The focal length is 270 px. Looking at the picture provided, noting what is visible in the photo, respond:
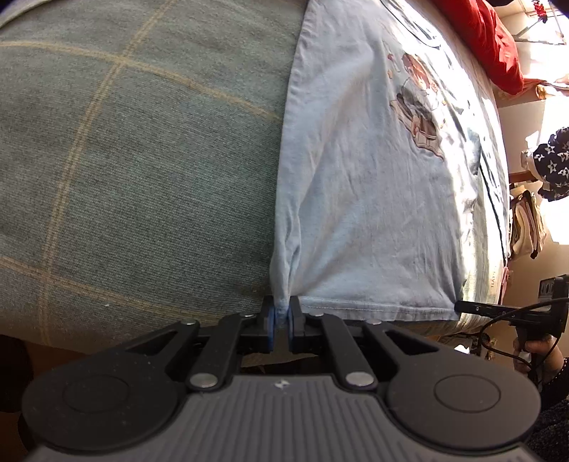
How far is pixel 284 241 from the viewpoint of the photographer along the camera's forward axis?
165 millimetres

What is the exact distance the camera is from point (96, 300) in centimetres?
12.3

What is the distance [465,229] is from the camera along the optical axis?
0.336 m

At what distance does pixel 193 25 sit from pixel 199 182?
0.429ft

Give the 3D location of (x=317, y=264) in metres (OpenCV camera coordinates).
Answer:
(0.027, 0.018, 0.191)

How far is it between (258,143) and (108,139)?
9.8 centimetres

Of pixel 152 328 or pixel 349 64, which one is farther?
pixel 349 64

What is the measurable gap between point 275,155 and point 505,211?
695 millimetres

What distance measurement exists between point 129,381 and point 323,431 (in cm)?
4.8

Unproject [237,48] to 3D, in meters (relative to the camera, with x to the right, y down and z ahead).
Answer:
(-0.034, -0.148, 0.164)

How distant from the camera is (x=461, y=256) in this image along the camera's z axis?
1.071 ft

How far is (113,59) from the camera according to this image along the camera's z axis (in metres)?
0.118

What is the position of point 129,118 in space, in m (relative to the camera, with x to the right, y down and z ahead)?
(-0.091, -0.074, 0.129)

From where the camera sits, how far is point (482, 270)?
405 millimetres

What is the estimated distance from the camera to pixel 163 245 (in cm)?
14.2

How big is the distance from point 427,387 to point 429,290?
0.268 meters

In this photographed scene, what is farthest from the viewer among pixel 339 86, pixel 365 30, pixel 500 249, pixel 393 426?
pixel 500 249

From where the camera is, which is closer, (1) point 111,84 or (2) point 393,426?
(2) point 393,426

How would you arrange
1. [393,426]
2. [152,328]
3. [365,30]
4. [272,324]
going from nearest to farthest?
[393,426]
[272,324]
[152,328]
[365,30]

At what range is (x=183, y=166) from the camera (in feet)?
0.484

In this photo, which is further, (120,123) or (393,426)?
(120,123)

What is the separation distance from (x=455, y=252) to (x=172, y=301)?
0.353 m

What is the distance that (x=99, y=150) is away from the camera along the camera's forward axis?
0.121 metres
